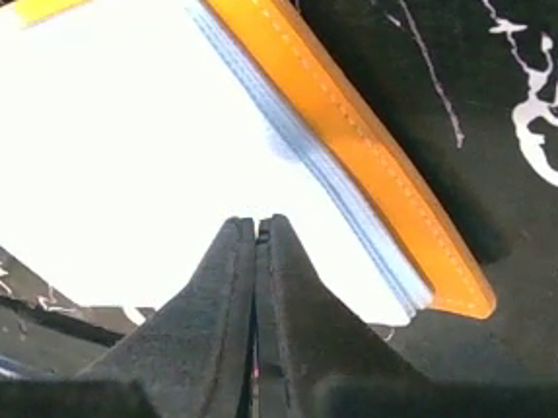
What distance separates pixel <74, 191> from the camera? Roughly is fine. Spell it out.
twenty-one centimetres
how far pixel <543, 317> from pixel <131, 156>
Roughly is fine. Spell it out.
ten centimetres
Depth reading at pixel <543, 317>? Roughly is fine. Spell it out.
nineteen centimetres
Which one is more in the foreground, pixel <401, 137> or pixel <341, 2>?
pixel <341, 2>
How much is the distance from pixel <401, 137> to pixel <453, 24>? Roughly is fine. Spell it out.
three centimetres
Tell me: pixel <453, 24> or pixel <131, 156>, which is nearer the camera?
pixel <453, 24>
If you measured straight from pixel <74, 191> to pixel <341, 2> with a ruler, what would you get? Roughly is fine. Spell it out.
ten centimetres
